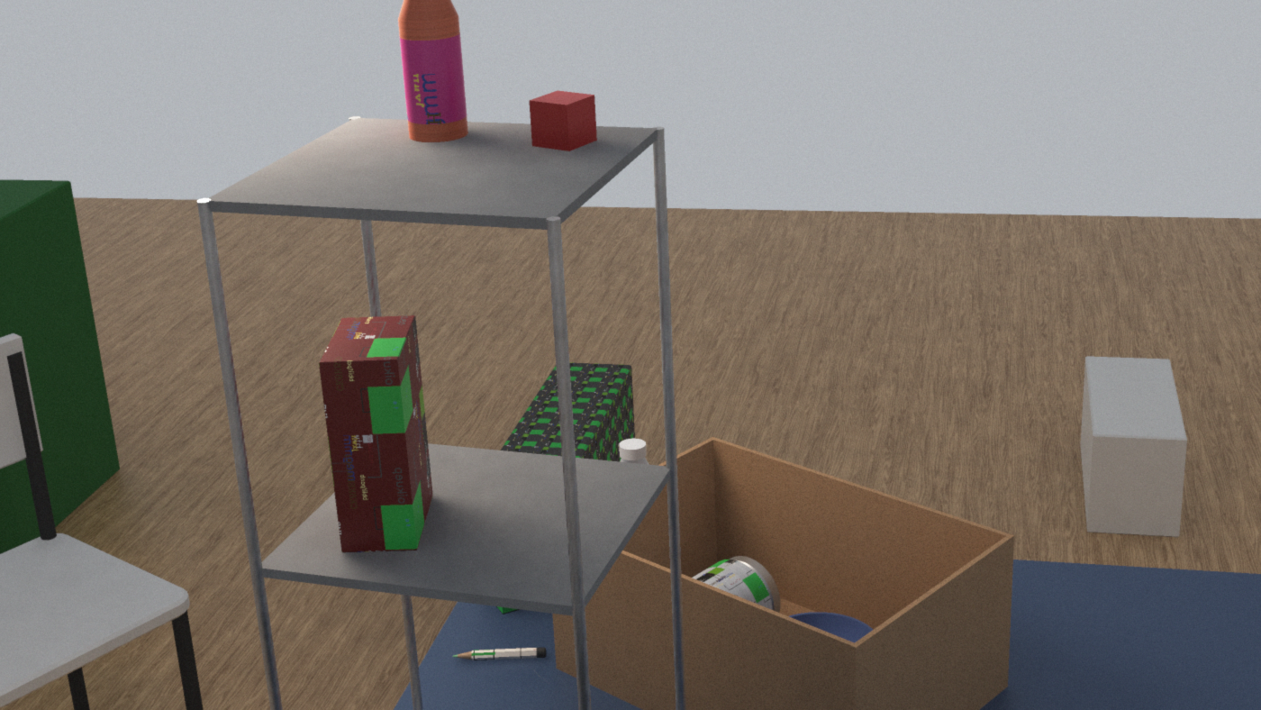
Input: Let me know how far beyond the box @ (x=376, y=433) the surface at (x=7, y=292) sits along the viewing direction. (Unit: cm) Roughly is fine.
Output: 260 cm.
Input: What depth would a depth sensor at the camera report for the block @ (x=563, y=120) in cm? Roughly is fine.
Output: 132 cm.
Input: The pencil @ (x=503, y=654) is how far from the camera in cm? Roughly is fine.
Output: 180 cm.
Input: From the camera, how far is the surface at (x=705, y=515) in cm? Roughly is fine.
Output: 191 cm.
